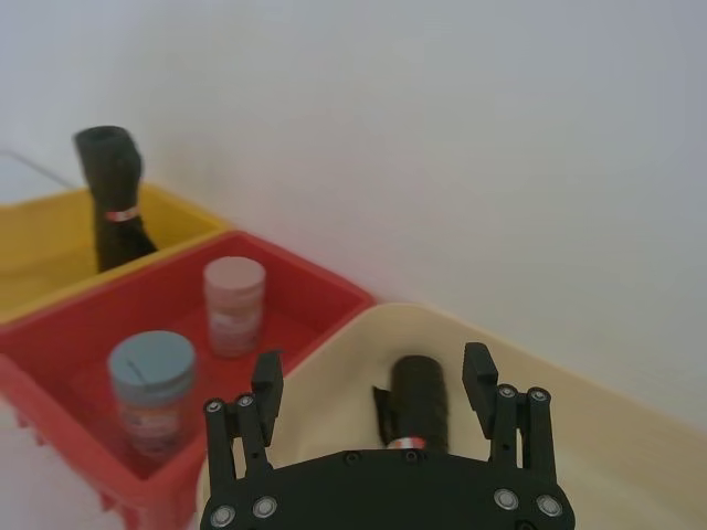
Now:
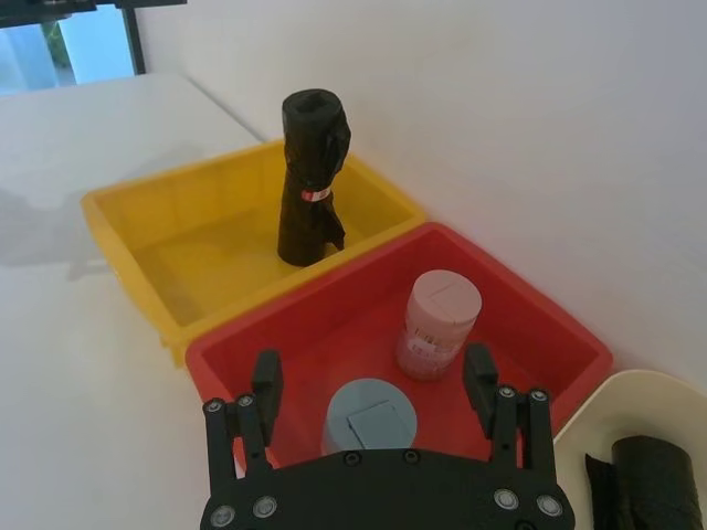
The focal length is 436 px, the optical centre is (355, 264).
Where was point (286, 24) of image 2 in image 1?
[94, 91]
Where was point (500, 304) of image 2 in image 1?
[294, 285]
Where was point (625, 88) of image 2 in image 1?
[328, 102]
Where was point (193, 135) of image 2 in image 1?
[12, 197]
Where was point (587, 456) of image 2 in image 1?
[374, 388]
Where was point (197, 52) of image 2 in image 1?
[15, 126]
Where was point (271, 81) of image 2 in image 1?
hidden
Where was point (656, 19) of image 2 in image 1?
[330, 55]
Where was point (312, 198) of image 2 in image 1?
[116, 217]
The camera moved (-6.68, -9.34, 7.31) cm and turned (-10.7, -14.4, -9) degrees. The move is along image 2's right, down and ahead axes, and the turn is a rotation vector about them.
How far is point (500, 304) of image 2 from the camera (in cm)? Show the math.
Same point in image 1: (294, 285)
Lens distortion: small
Corrected for the turn = (294, 285) rotated by (10.7, 14.4, 9) degrees = (408, 202)
Shift in y = 202 − 304 = -102 px
Pixels from centre = 202 − 264 = -62 px
Depth = (focal length × move down − pixels from centre × move ahead) ÷ shift = (436 × (-9.34) − (-62) × 7.31) ÷ (-102) = (-4072.24 − (-453.22)) ÷ (-102) = -3619.02 ÷ (-102) = 35.5 cm
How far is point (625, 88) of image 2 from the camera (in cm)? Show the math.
Same point in image 1: (328, 102)
Lens distortion: small
Corrected for the turn = (328, 102) rotated by (10.7, 14.4, 9) degrees = (477, 2)
Shift in x = 477 − 625 = -148 px
Pixels from centre = 477 − 355 = 122 px
Depth = (focal length × move right − pixels from centre × move ahead) ÷ shift = (436 × (-6.68) − 122 × 7.31) ÷ (-148) = (-2912.48 − 891.82) ÷ (-148) = -3804.3 ÷ (-148) = 25.7 cm
